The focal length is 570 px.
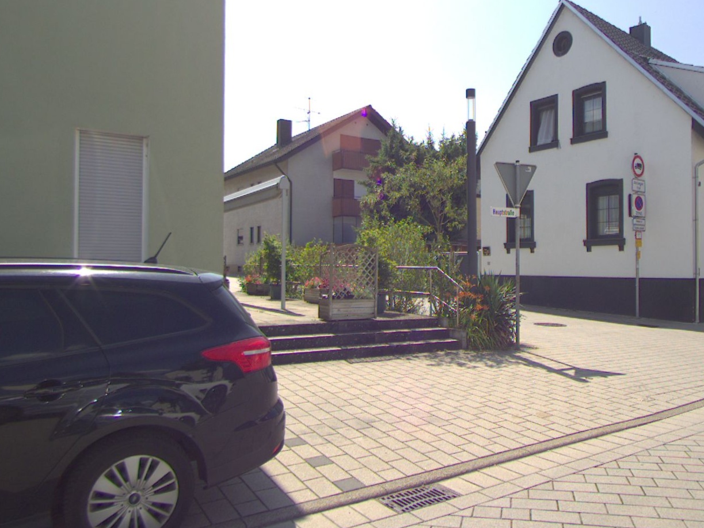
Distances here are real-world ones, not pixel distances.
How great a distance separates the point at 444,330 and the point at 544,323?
3.93 metres

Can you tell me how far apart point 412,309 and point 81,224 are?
20.4 feet

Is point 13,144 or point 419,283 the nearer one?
point 13,144

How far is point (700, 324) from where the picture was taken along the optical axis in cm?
1265

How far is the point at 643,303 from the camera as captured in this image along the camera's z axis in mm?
14907

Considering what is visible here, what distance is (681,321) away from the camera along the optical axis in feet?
43.6

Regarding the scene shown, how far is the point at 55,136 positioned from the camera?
6.70 metres

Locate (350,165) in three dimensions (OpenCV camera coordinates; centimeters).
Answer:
(-2, -587, 3503)

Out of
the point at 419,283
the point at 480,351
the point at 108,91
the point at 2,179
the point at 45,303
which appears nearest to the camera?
the point at 45,303

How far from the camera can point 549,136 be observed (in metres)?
17.7

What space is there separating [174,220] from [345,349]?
300 centimetres

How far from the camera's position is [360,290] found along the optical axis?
30.9ft

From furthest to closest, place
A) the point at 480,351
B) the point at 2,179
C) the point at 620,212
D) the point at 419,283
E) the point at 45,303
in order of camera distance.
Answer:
1. the point at 620,212
2. the point at 419,283
3. the point at 480,351
4. the point at 2,179
5. the point at 45,303

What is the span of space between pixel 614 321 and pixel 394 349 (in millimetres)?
7120

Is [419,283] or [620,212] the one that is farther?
[620,212]

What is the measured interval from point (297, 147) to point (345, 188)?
4110 mm

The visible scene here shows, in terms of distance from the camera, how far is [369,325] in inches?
370

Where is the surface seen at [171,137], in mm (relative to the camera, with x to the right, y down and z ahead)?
(-2245, -1531, 7277)

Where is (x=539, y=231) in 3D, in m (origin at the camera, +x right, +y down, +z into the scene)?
(6.07, -1.02, 17.95)

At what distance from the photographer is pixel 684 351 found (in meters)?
9.11

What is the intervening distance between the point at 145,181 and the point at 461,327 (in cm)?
544

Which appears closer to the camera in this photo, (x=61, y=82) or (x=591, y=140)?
(x=61, y=82)

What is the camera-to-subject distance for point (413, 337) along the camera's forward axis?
9.26 metres
